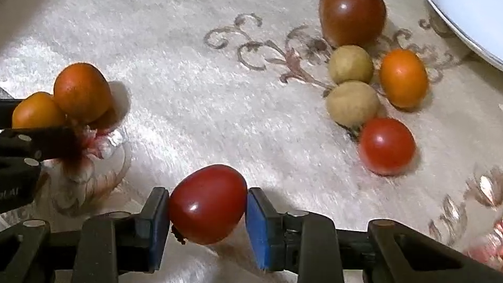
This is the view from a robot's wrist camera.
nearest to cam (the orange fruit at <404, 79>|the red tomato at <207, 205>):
The red tomato.
